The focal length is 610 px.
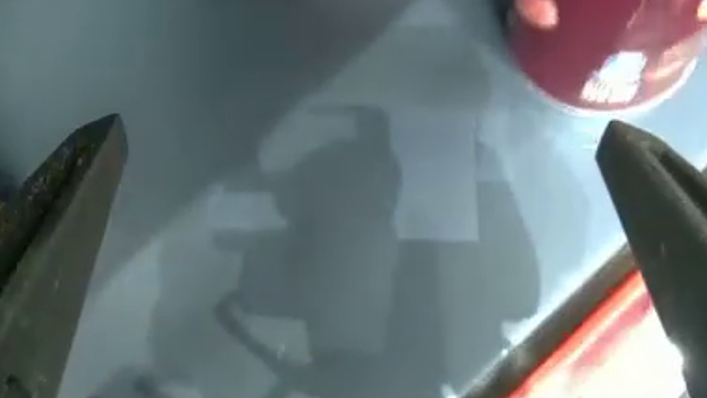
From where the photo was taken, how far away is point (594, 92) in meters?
0.20

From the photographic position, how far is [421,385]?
0.20m

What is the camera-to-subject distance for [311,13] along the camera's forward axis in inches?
9.22

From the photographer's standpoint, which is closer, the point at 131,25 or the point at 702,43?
the point at 702,43

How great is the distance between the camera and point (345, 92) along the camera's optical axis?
226 mm

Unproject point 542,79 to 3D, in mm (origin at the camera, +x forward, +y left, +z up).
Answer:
(212, -64, 41)

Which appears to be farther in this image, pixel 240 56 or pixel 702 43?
pixel 240 56

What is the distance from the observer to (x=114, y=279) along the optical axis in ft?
0.74

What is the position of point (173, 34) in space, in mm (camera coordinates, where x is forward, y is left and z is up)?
(241, 73, 67)

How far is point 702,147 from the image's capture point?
204 millimetres

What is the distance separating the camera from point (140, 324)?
0.22 m

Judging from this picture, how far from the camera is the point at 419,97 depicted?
8.69 inches

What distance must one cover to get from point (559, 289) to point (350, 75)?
10.3 centimetres

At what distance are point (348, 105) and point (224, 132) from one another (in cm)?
4.9

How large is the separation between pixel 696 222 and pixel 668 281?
0.49 inches

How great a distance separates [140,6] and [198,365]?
0.15m

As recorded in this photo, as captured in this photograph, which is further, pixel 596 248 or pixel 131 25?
pixel 131 25

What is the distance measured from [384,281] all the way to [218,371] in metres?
0.07

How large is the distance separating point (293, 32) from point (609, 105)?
4.59 inches

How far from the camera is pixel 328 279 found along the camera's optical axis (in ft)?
0.70

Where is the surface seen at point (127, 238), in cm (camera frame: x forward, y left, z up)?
(22.7, 8.6, -1.5)
